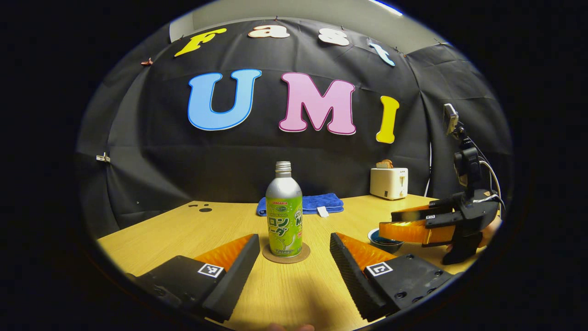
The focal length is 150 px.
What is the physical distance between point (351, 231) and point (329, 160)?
37.0 cm

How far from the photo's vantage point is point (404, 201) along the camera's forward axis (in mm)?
526

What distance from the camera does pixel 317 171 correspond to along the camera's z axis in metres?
0.623

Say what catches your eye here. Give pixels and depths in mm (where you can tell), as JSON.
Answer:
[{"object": "coaster", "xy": [286, 260], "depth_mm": 222}, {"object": "water bottle", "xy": [284, 216]}]

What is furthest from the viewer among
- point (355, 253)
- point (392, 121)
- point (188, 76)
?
point (392, 121)

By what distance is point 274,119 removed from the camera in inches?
21.08

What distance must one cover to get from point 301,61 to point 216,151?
23.23 inches

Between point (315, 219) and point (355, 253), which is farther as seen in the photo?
point (315, 219)

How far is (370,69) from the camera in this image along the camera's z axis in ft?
1.842

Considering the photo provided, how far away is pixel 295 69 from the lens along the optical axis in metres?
0.505

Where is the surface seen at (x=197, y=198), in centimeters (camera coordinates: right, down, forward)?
(-43.8, 15.4, 55.8)

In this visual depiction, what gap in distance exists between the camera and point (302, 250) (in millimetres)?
257

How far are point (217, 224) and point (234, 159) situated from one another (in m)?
0.290

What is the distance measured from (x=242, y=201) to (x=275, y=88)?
559 mm

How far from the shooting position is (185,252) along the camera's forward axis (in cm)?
19.4

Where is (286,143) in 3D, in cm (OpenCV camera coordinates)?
(-2.6, -11.4, 57.0)

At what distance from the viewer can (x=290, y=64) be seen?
498mm
